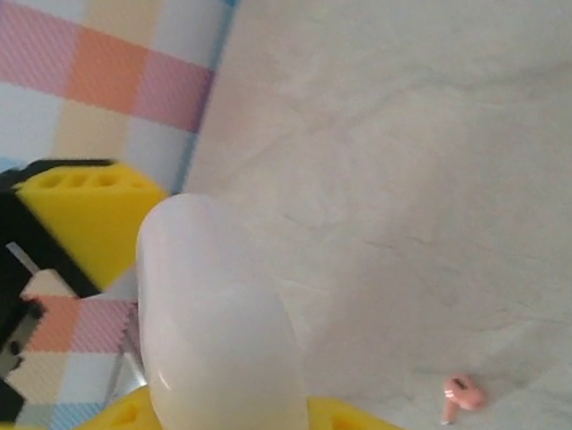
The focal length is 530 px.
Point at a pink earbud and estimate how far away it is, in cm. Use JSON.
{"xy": [464, 395], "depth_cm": 30.4}
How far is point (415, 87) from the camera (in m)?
0.39
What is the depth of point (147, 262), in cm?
8.9
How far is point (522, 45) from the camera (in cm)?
31.7
